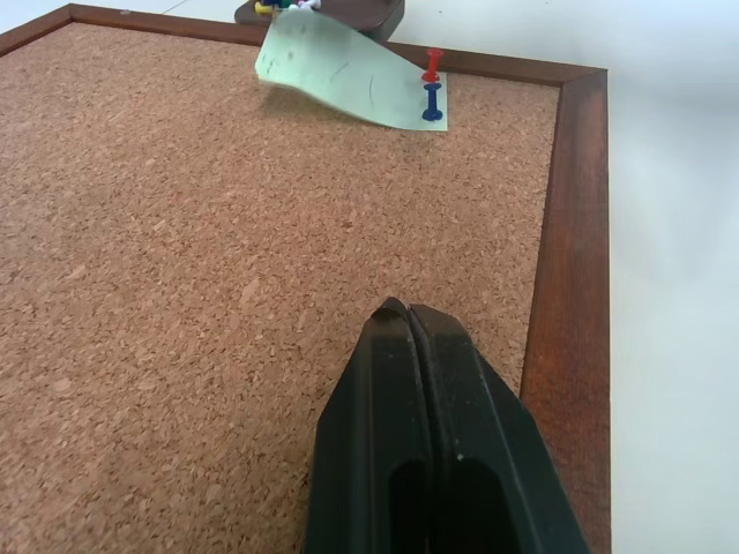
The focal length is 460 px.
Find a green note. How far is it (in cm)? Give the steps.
Location: (348, 69)
Edges: (266, 36), (447, 108)
Apparent size = sqrt((447 - 266)^2 + (108 - 36)^2) = 195 px
Real size ≈ 8.2 cm
Distance from the camera = focal length * real size / apparent size = 460 * 8.2 / 195 = 19.3 cm
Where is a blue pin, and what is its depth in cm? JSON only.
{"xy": [433, 110], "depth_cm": 17.4}
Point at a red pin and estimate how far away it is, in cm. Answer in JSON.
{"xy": [433, 64], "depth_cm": 19.2}
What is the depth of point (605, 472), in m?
0.086
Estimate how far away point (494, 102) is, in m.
0.181
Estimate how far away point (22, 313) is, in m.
0.113
